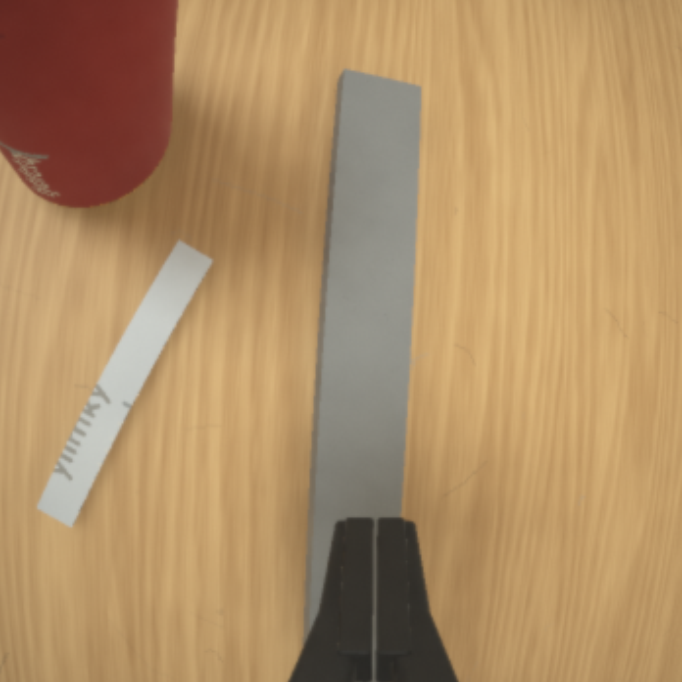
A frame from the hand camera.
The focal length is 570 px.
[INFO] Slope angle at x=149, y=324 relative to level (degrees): 0
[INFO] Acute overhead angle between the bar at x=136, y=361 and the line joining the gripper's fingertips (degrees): 62
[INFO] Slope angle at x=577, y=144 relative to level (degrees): 0
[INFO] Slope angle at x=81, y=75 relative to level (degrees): 90
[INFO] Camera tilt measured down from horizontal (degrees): 73
